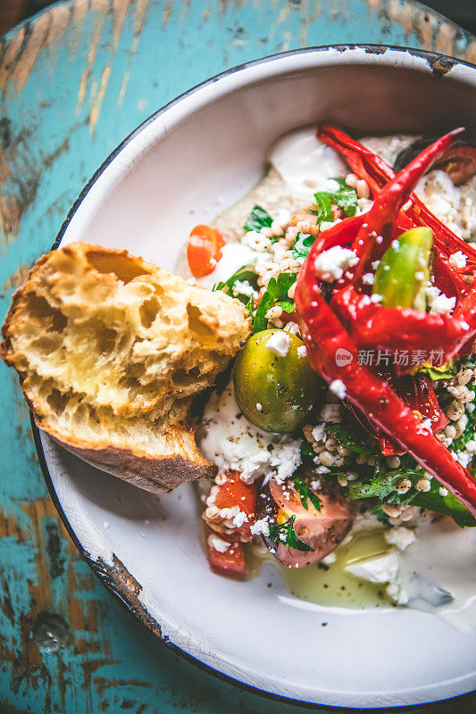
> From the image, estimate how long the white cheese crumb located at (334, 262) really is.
1.3 centimeters
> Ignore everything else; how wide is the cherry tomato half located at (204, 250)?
1.3 centimeters
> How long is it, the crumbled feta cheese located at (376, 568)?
1.9 centimeters
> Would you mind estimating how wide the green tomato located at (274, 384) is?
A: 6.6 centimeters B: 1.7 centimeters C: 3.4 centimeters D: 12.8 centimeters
C
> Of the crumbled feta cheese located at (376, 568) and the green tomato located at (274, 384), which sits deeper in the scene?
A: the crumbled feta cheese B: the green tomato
A
